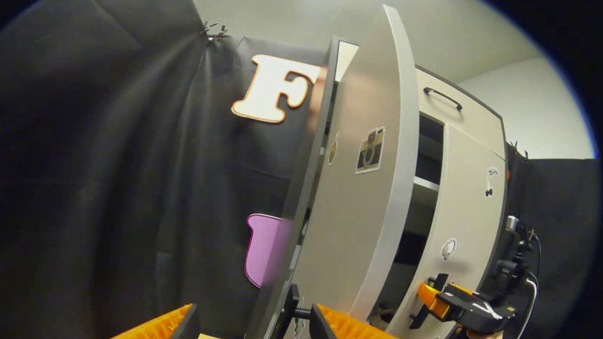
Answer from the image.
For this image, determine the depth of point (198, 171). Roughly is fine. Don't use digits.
Twenty-seven inches
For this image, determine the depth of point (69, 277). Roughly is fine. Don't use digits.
Nine inches
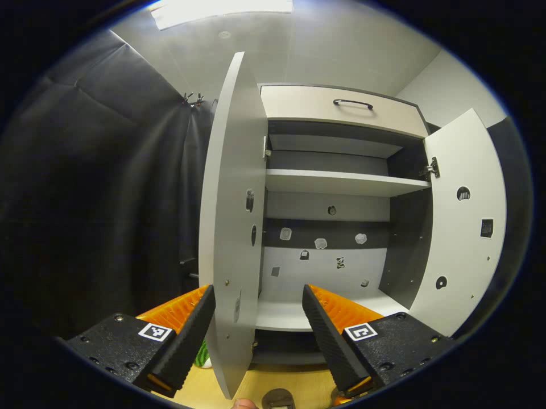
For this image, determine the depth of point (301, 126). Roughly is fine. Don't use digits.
Eighteen inches
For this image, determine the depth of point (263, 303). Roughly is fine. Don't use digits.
Twenty inches
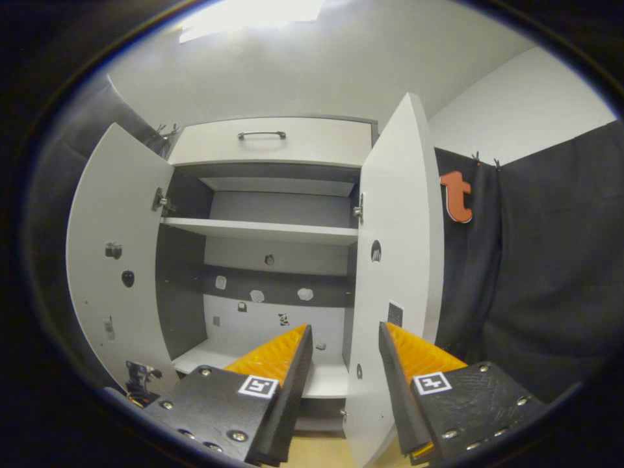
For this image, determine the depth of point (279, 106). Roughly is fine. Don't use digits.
Seventy-five inches
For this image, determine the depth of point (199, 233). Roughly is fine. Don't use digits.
Twenty-three inches
